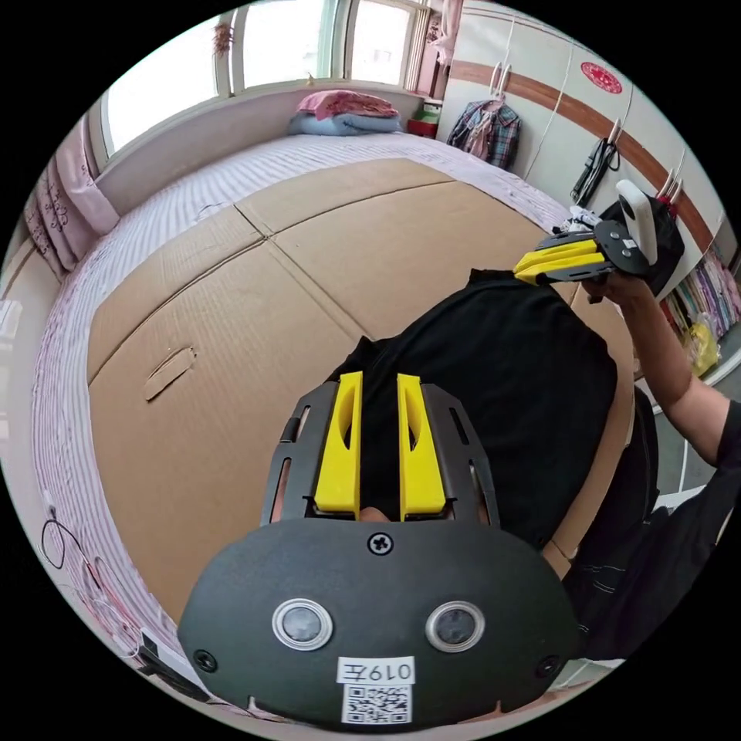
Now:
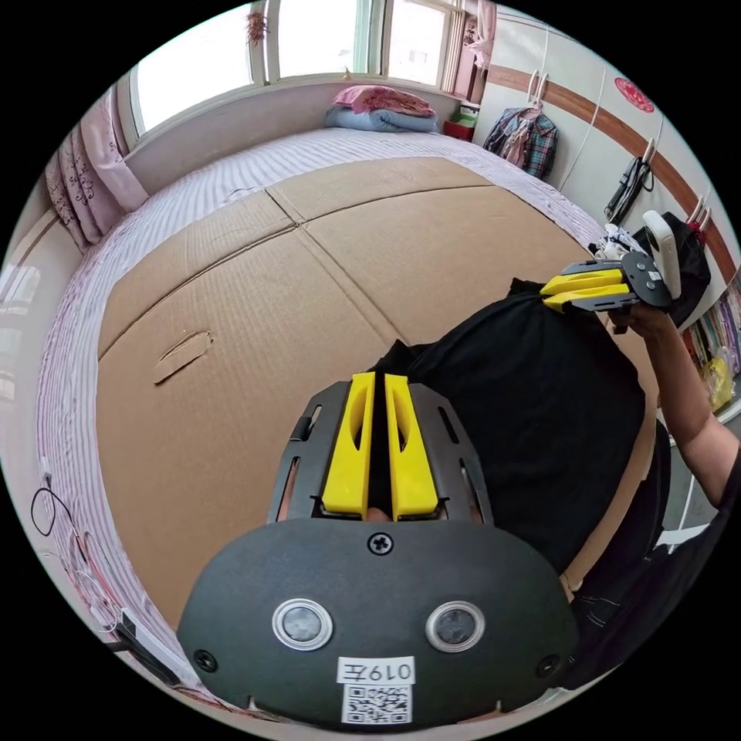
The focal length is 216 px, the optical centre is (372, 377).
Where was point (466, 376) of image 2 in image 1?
[429, 363]
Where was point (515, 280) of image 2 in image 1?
[474, 270]
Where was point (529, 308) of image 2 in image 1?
[487, 295]
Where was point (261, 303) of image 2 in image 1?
[238, 316]
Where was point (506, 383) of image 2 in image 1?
[469, 366]
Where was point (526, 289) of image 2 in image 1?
[484, 278]
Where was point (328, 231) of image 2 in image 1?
[295, 242]
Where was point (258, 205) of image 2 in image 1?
[228, 221]
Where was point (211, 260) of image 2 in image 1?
[188, 278]
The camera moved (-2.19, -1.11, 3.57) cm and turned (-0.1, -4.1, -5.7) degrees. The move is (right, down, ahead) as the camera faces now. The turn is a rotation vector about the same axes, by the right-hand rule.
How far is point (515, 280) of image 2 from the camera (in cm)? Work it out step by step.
Match in image 1: (474, 270)
Lens distortion: too large to triangulate
Depth by eye ~ 41.8 cm
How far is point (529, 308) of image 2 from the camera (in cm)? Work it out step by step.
Match in image 1: (487, 295)
Lens distortion: too large to triangulate
Depth by eye ~ 38.3 cm
